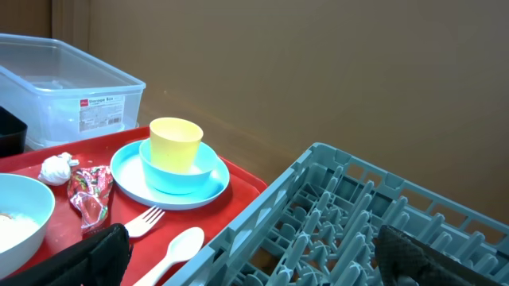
Is the spoon less than 40 cm from where the fingers end?
yep
How far must the jaws travel forward to reach the level of the red snack wrapper?
around 22.4 cm
How far must the arm move sideways so the gripper is aligned with the red snack wrapper?
22.3 cm to the left
Is the red tray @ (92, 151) to the gripper's left or to its right?
left
How far past the fingertips, in the pointing direction, is the red tray?
around 30.3 cm
